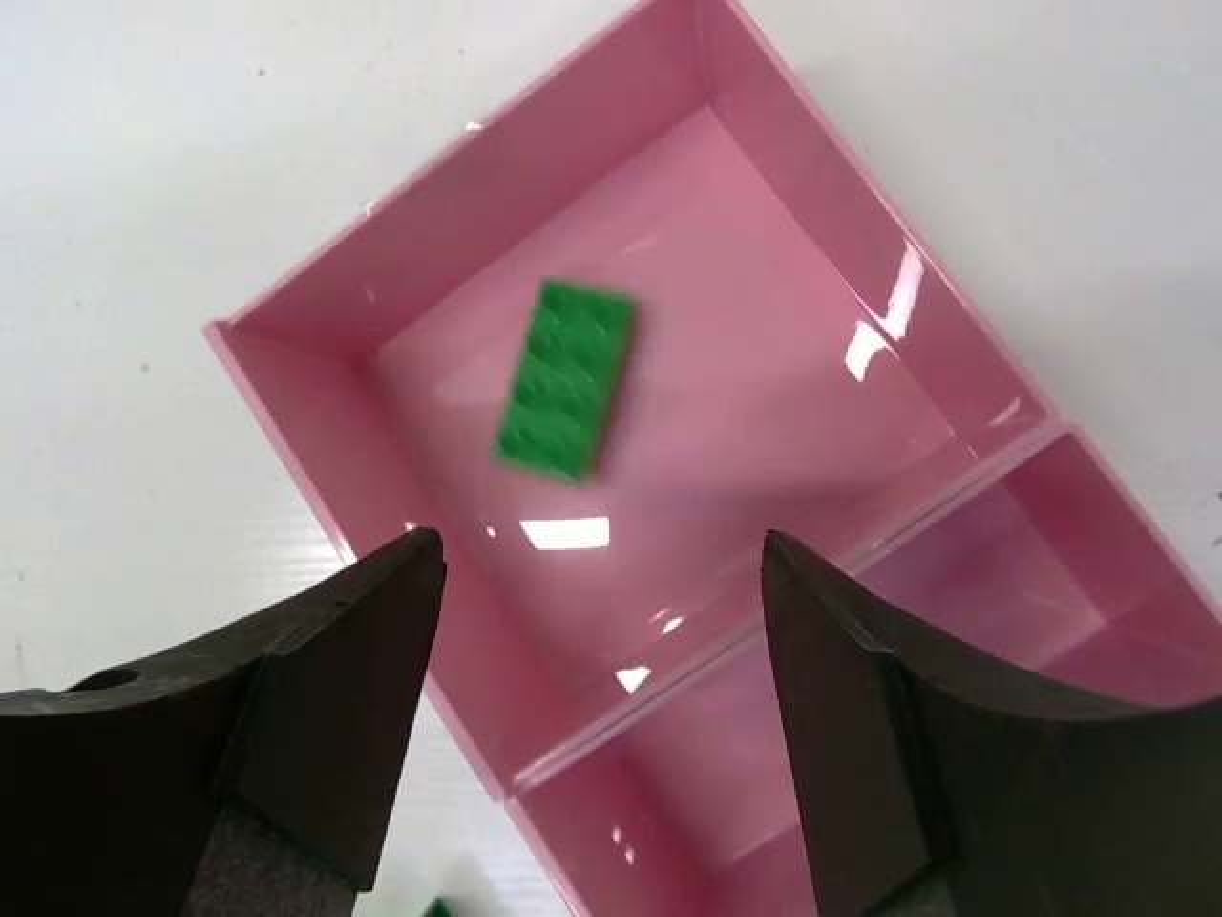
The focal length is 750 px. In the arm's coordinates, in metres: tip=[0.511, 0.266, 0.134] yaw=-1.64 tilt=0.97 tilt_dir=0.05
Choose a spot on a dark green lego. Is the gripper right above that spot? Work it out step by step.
Dark green lego: pixel (562, 396)
Where the gripper would land: (667, 538)
Offset right in the picture ≈ -0.032 m
Offset up in the picture ≈ 0.048 m
Picture right, in the arm's axes = (cos(yaw), sin(yaw)) = (cos(-1.64), sin(-1.64)) = (-0.069, -0.998)
Picture up, in the arm's axes = (-sin(yaw), cos(yaw)) = (0.998, -0.069)
Move = offset right · picture right + offset up · picture up = -0.032 · (-0.069, -0.998) + 0.048 · (0.998, -0.069) = (0.050, 0.029) m
New position = tip + move = (0.511, 0.266) + (0.050, 0.029) = (0.561, 0.295) m
Length of the move = √(0.050² + 0.029²) = 0.058 m
Lined up (within 0.02 m)? 0.058 ≥ 0.02, so no
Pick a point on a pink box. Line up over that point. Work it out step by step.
Pink box: pixel (821, 392)
Where the gripper would land: (667, 538)
Offset right in the picture ≈ 0.052 m
Offset up in the picture ≈ 0.049 m
Picture right, in the arm's axes = (cos(yaw), sin(yaw)) = (cos(-1.64), sin(-1.64)) = (-0.069, -0.998)
Picture up, in the arm's axes = (-sin(yaw), cos(yaw)) = (0.998, -0.069)
Move = offset right · picture right + offset up · picture up = 0.052 · (-0.069, -0.998) + 0.049 · (0.998, -0.069) = (0.045, -0.055) m
New position = tip + move = (0.511, 0.266) + (0.045, -0.055) = (0.556, 0.211) m
Length of the move = √(0.045² + (-0.055)²) = 0.071 m
Lined up before the move (within 0.02 m)? 0.071 ≥ 0.02, so no
